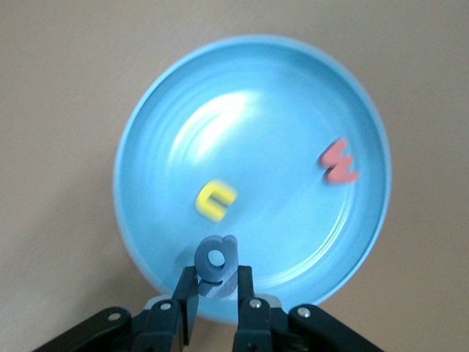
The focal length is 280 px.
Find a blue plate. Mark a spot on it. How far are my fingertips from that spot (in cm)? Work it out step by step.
Where the fingertips would meet: pixel (217, 280), depth ≈ 16.4 cm
Blue plate: pixel (246, 115), depth ≈ 21.1 cm
Ahead = object depth - fingertip depth = 21.1 - 16.4 = 4.7 cm
Right of the fingertips ≈ 1.9 cm
Down from the fingertips ≈ -10.6 cm
Straight-line distance = √(ahead² + right² + down²) = √(4.7² + 1.9² + (-10.6)²) = 11.7 cm
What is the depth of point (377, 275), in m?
0.25
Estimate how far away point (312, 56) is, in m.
0.20
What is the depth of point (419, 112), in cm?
24.7
